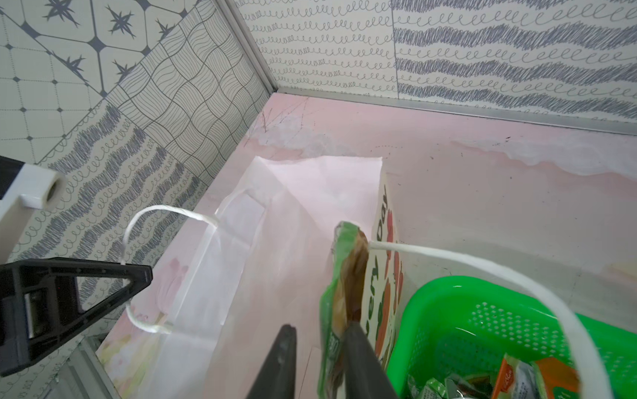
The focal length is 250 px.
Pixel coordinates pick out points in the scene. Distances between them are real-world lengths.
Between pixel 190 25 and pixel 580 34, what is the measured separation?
68.9 cm

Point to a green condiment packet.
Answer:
[343,277]

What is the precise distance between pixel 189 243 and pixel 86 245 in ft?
0.597

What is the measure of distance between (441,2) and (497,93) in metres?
0.188

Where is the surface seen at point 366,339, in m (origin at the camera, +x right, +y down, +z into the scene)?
(0.016, 0.043, 0.084)

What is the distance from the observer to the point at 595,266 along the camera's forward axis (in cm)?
31.9

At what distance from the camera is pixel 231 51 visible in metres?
0.639

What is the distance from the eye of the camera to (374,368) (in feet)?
0.234

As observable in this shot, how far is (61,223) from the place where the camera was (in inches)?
17.59

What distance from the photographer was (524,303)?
0.250 meters

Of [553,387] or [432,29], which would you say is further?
[432,29]

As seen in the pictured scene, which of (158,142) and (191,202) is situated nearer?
(158,142)

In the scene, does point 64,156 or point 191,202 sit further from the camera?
point 191,202

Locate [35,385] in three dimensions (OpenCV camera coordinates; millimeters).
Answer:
(-552, 336, 486)

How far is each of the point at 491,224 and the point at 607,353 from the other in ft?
0.579

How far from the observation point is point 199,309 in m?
0.198

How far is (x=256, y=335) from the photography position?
0.848 feet

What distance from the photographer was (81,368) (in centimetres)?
50.0
